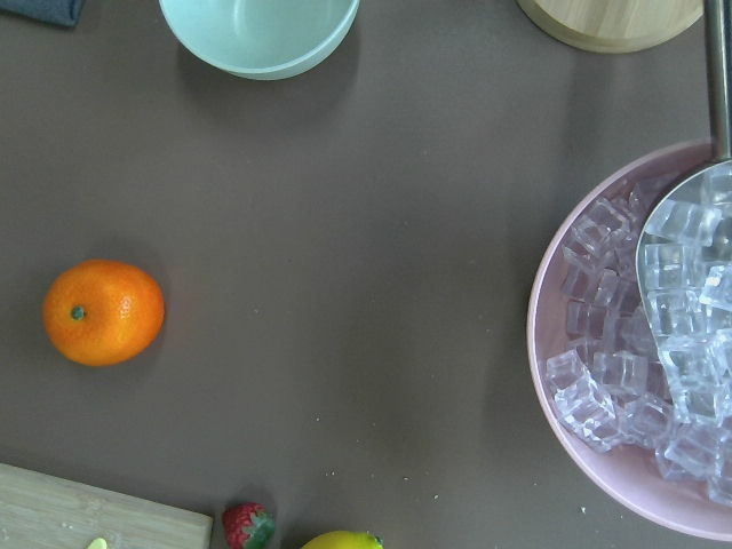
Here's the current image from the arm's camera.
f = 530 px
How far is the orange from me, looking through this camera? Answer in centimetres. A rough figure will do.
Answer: 34 cm.
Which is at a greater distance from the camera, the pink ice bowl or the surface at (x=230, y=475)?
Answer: The surface at (x=230, y=475).
